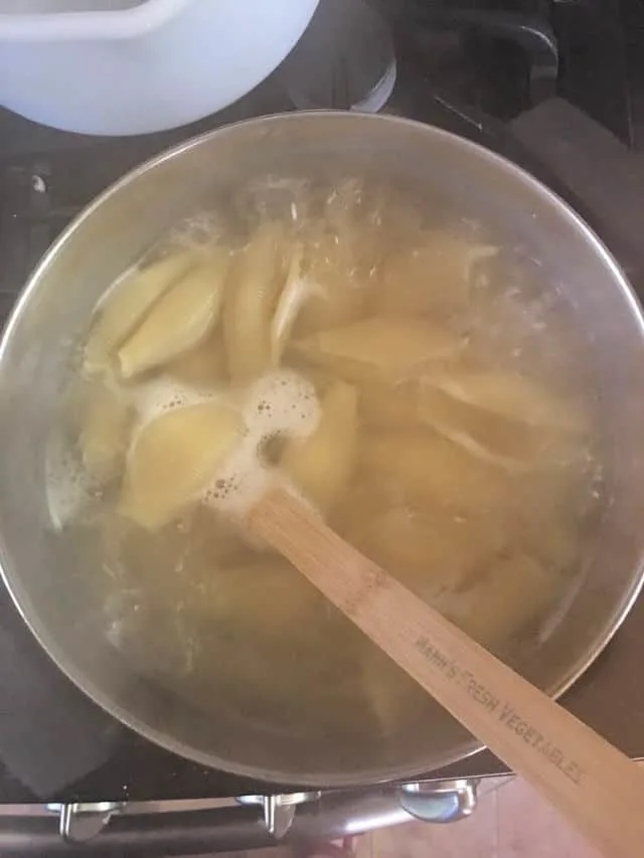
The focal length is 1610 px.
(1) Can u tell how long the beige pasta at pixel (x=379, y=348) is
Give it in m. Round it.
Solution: It's 0.06 m long.
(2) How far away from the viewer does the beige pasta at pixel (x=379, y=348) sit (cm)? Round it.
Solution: 61 cm.
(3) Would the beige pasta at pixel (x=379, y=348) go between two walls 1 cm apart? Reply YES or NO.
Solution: NO
